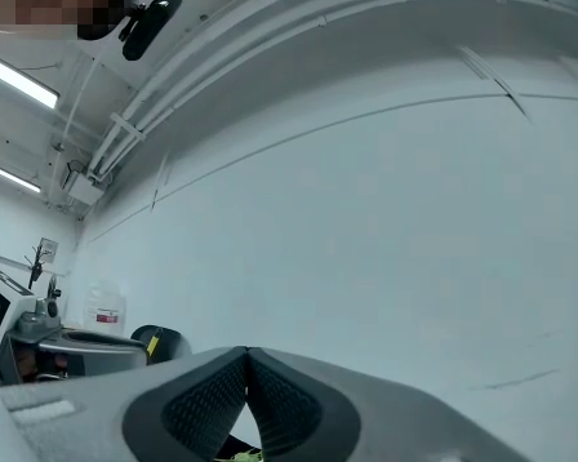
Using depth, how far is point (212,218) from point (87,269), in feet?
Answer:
about 8.9 ft
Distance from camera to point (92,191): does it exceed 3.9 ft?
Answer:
yep
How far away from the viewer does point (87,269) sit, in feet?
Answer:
about 6.2 ft
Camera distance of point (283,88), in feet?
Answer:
about 4.3 ft
